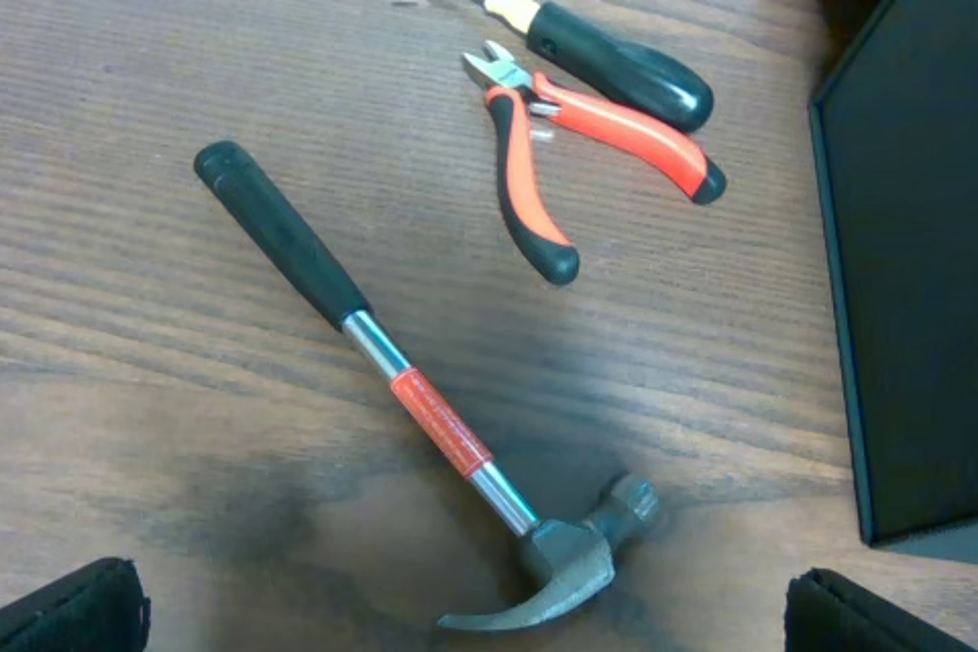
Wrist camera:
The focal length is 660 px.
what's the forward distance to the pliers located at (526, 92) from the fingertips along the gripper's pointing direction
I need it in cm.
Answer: Estimated 19.2 centimeters.
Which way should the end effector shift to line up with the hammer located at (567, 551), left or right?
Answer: That's right.
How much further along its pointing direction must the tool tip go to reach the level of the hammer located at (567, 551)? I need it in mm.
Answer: It's 58 millimeters.
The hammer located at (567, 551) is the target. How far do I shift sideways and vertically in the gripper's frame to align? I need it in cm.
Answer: To line the gripper up with the hammer located at (567, 551) in its own frame, it should move 2.5 centimeters to the right and 4.2 centimeters down.
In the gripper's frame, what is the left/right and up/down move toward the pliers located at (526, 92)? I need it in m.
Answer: The in-plane displacement from the gripper axis to the pliers located at (526, 92) amounts to 0.021 meters to the right and 0.056 meters up.
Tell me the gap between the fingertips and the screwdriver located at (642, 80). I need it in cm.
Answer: Distance is 21.2 centimeters.
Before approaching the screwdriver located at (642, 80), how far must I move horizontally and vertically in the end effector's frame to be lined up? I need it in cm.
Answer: Move 6.4 centimeters to the right and 6.1 centimeters up.
